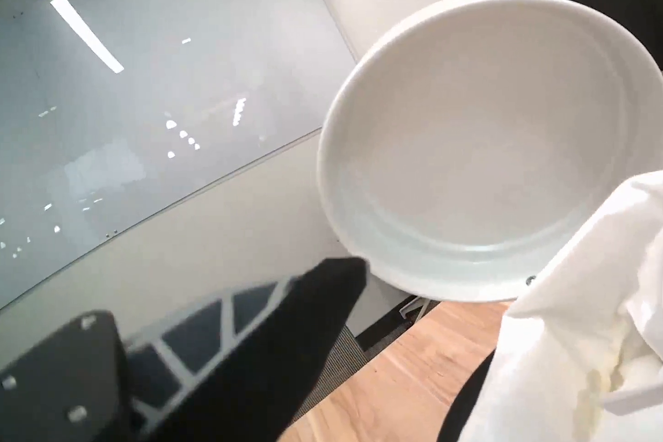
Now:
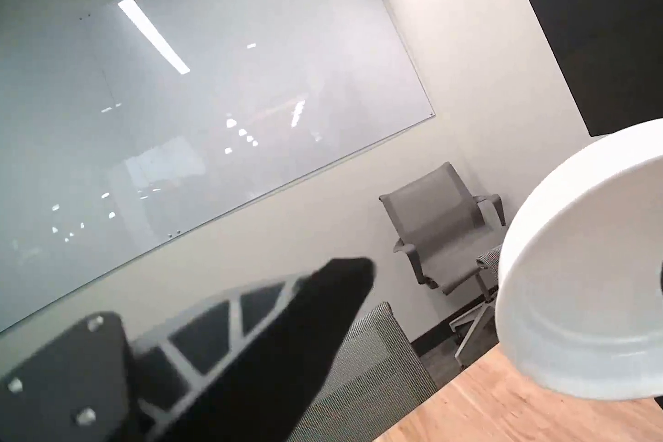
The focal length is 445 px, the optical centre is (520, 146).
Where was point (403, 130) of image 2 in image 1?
hidden
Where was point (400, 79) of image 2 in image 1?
[338, 68]
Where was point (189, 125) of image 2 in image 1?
[123, 122]
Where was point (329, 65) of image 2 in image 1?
[264, 55]
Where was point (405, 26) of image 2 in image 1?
[341, 13]
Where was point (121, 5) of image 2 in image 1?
[54, 3]
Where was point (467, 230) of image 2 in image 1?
hidden
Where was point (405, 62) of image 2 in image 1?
[343, 51]
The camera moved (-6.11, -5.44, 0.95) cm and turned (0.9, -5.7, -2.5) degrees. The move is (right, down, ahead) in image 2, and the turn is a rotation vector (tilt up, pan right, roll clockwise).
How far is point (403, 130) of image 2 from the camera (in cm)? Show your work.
In image 1: hidden, so can't triangulate
Estimated depth ≈ 251.0 cm
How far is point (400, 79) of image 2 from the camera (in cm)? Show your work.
In image 1: (338, 68)
Lens distortion: small
Corrected for the turn = (338, 68) rotated by (-0.9, 5.7, 2.5) degrees = (391, 71)
Parallax in x = 391 - 400 = -9 px, too small to triangulate
Estimated depth ≈ 252.4 cm
